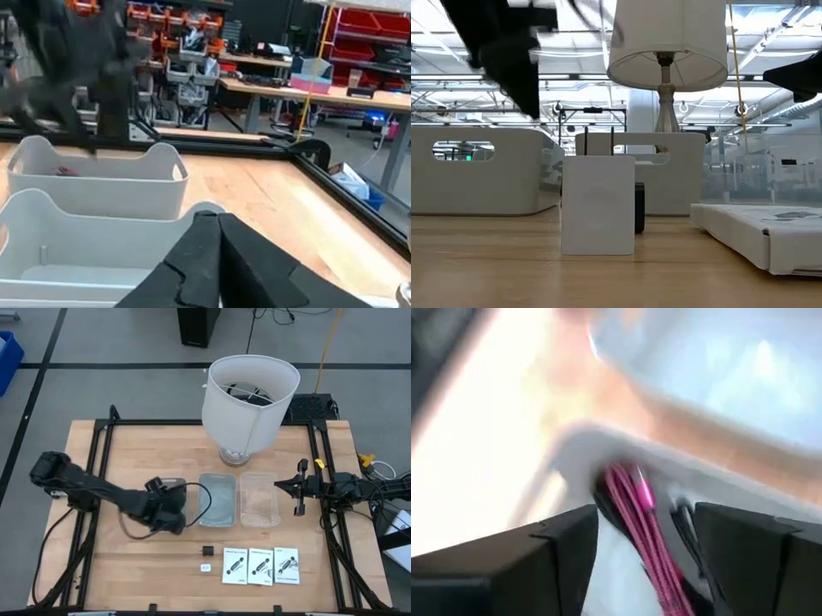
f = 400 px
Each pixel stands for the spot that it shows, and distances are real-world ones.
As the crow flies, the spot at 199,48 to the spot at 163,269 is 209 cm.
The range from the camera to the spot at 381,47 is 384 cm.
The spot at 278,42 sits 377 cm from the camera.
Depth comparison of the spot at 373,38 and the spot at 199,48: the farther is the spot at 373,38.
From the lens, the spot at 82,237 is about 36 cm away.
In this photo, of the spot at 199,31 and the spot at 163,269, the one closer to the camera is the spot at 163,269.
